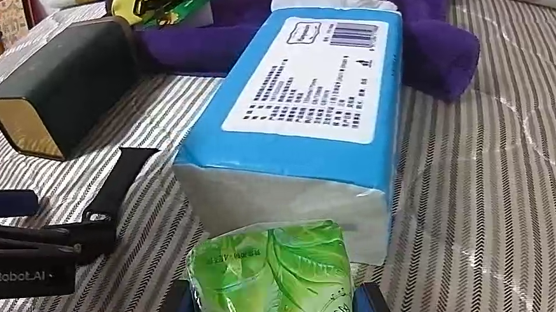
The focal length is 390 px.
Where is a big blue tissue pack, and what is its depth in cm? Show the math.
Position in the image: (297, 135)
Endpoints: (197, 121), (397, 138)
Apparent span = √((397 − 197)² + (138 − 121)²) = 201 px
Physical span ≈ 8.8 cm
Depth = focal length × physical span / apparent span = 390 × 8.8 / 201 = 17.1 cm
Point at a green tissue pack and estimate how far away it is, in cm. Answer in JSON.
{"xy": [272, 290], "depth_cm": 11.4}
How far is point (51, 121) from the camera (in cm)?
24.8
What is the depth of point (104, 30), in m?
0.28
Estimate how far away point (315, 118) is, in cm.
16.3
